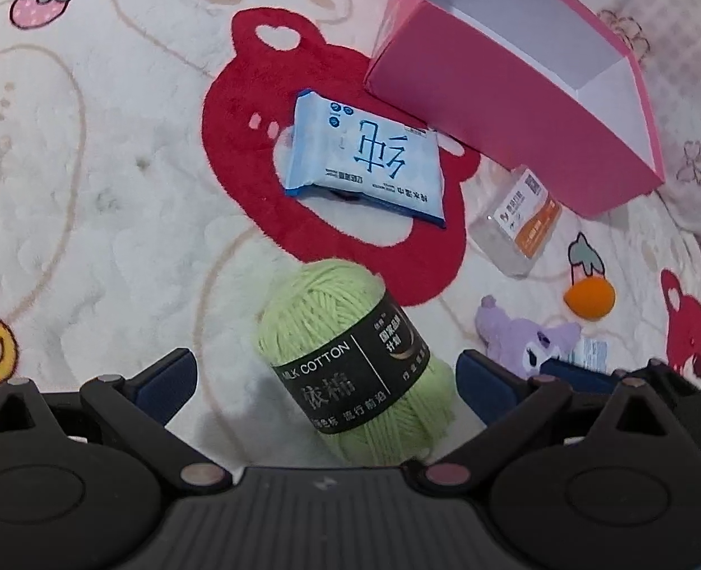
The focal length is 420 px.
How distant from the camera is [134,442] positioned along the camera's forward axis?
0.067m

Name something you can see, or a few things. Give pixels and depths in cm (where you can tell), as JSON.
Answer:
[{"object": "blue tissue pack", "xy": [366, 162], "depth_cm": 28.2}, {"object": "green yarn ball", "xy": [351, 364], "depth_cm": 19.9}, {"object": "bear-print bedspread", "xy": [66, 189], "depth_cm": 20.6}, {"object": "small white packet", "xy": [589, 352], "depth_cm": 32.4}, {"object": "clear card box", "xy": [520, 218]}, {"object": "open pink box", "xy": [514, 95], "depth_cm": 28.0}]

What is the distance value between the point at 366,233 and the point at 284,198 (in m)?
0.061

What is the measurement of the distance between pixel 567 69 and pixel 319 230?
413mm

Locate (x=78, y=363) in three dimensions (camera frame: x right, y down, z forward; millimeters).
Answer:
(-145, 45, 188)

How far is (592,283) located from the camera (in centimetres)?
34.5

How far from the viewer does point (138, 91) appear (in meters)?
0.242

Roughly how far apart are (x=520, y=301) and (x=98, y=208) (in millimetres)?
322

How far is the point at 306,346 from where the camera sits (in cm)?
20.0

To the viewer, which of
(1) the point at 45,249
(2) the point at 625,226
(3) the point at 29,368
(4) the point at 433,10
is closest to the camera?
(3) the point at 29,368

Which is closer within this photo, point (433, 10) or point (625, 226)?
point (433, 10)

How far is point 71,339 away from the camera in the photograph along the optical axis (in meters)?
0.190

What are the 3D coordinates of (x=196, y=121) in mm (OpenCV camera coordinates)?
(-103, -110, 254)

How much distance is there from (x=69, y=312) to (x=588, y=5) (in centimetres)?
59.3

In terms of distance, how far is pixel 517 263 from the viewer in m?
0.321

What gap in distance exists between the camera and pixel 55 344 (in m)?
0.184

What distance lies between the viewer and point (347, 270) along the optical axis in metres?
0.216

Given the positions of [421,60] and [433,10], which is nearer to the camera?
[433,10]
